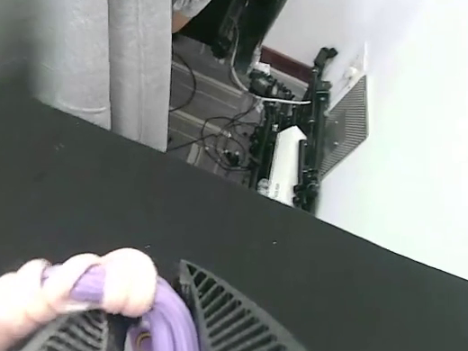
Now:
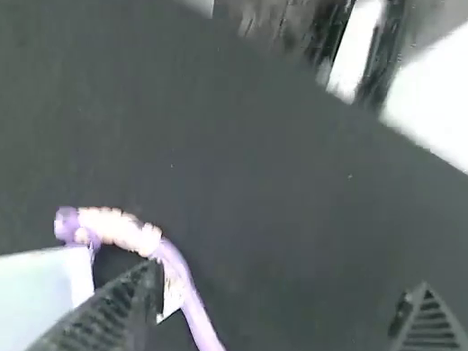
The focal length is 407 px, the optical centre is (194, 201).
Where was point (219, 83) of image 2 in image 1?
[154, 177]
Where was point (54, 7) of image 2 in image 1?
[43, 143]
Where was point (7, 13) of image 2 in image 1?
[13, 149]
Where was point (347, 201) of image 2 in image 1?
[250, 242]
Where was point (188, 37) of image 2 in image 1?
[131, 152]
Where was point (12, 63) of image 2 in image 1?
[18, 178]
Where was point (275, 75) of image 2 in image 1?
[190, 169]
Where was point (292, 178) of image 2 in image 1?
[211, 231]
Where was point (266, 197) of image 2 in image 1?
[195, 245]
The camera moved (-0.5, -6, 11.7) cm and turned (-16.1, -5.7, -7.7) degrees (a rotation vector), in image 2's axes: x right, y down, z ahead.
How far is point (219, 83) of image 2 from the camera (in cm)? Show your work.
Same point in image 1: (154, 177)
Lens distortion: small
With the camera's turn undone = (154, 177) rotated by (16.1, 5.7, 7.7) degrees = (205, 55)
Shift in y = 55 - 83 = -28 px
Pixels from centre = 55 - 201 = -146 px
Depth = (focal length * move down - pixels from centre * move ahead) / shift = (407 * (-6) - (-146) * 11.7) / (-28) = (-2442 - (-1708.2)) / (-28) = -733.8 / (-28) = 26.2 cm
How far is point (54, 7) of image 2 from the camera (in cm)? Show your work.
Same point in image 1: (43, 143)
Lens distortion: small
With the camera's turn undone = (43, 143) rotated by (16.1, 5.7, 7.7) degrees = (94, 3)
Shift in x = 94 - 54 = 40 px
Pixels from centre = 94 - 194 = -100 px
Depth = (focal length * move right - pixels from centre * move ahead) / shift = (407 * (-0.5) - (-100) * 11.7) / 40 = (-203.5 - (-1170)) / 40 = 966.5 / 40 = 24.2 cm
